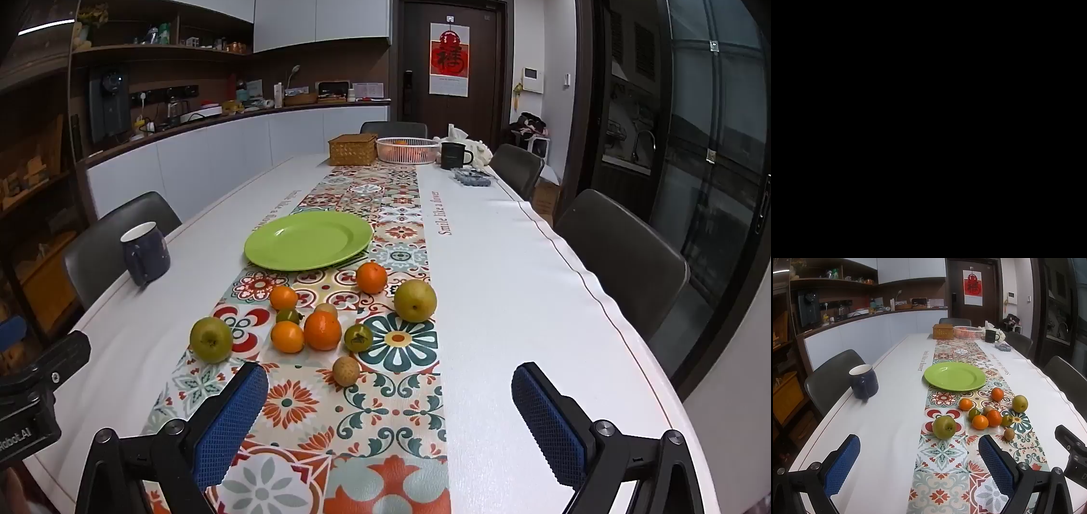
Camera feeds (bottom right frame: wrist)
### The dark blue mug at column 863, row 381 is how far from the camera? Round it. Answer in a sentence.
The camera sees the dark blue mug at column 863, row 381 at a depth of 15 inches.

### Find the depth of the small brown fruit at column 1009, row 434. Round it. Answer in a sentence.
By my estimate, the small brown fruit at column 1009, row 434 is 10 inches from the camera.

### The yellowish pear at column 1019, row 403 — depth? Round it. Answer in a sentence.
The depth at the yellowish pear at column 1019, row 403 is 13 inches.

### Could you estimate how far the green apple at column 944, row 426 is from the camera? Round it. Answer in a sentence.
Looking through the camera, the green apple at column 944, row 426 is about 10 inches away.

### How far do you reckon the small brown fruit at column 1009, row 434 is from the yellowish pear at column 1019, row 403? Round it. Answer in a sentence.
The vector from the small brown fruit at column 1009, row 434 to the yellowish pear at column 1019, row 403 has a length of 4 inches.

